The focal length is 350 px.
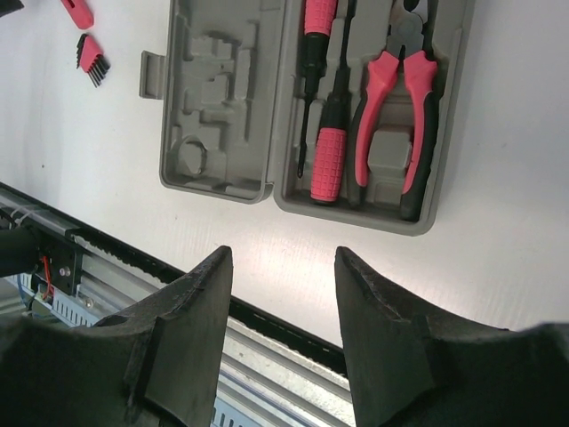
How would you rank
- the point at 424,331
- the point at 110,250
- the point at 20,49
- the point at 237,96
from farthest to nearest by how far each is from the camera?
the point at 20,49 > the point at 110,250 > the point at 237,96 > the point at 424,331

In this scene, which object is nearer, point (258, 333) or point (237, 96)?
point (237, 96)

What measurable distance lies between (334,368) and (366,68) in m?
0.238

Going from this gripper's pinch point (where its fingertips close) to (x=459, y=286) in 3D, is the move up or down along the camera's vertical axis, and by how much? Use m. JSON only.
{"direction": "down", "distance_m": 0.034}

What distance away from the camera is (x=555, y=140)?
20.9 cm

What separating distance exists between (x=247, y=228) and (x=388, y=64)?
0.179 m

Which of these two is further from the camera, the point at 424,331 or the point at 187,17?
the point at 187,17

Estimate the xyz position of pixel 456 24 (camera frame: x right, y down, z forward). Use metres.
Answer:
(0.103, -0.114, 0.208)

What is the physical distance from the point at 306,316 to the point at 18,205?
468 millimetres

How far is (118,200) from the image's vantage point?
1.330ft

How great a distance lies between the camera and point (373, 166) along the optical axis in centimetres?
24.3

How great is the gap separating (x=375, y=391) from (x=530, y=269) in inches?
7.57

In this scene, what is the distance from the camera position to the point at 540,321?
8.67 inches

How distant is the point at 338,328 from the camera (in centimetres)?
28.7

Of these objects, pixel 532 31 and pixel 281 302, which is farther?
pixel 281 302

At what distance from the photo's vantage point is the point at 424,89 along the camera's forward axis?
21.8cm

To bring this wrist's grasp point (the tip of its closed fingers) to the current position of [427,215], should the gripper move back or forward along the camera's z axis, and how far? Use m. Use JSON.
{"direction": "forward", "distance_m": 0.074}

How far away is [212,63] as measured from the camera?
1.016 ft

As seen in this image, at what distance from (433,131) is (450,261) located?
0.301 ft

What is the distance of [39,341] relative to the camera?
0.036 m

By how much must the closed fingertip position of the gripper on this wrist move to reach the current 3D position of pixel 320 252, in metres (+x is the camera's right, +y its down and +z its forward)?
(0.030, 0.015, 0.139)

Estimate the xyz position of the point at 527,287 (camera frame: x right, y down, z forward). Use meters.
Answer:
(0.155, 0.048, 0.222)

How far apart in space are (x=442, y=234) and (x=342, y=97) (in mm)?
120

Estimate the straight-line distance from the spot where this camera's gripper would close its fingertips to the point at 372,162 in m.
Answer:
0.123

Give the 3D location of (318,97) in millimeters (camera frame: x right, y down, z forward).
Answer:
(24, -88, 263)

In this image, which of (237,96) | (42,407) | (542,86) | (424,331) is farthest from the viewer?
(237,96)

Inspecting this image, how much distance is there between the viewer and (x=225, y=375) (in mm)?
349
